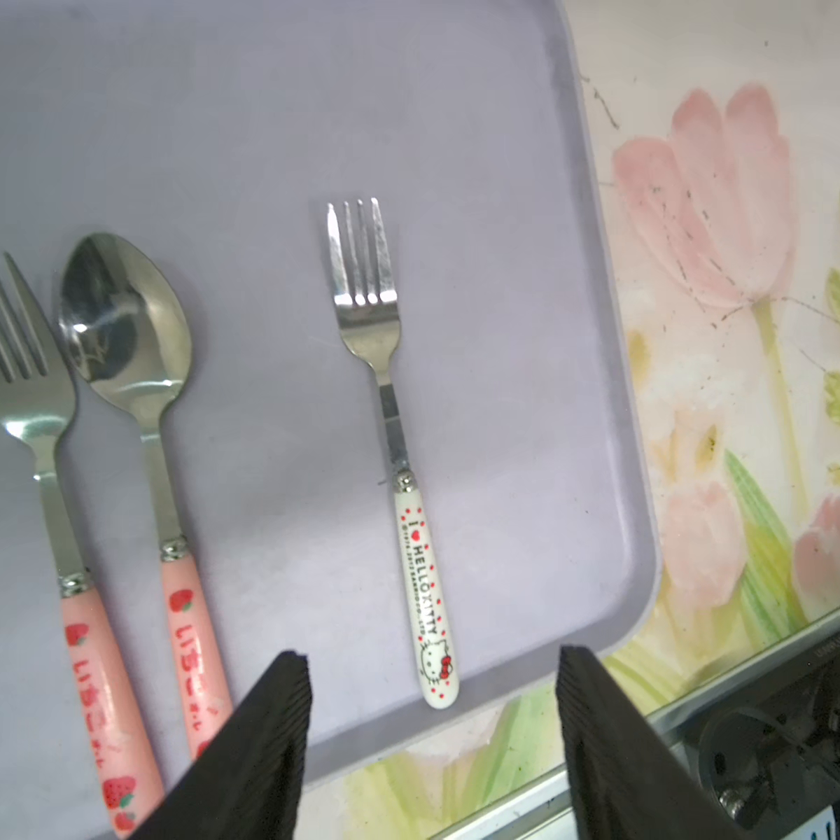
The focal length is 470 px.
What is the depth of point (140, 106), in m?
0.159
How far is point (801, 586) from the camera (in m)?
0.248
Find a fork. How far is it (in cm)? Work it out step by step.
Pixel: (360, 260)
Opposite edges: (349, 202), (431, 706)
Span in pixels = √((431 − 349)² + (706 − 202)²) = 511 px
Real span ≈ 18.4 cm
Distance = focal length × real span / span in pixels = 470 × 18.4 / 511 = 16.9 cm
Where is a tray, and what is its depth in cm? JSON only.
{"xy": [29, 124], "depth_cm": 15.1}
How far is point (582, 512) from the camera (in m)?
0.208
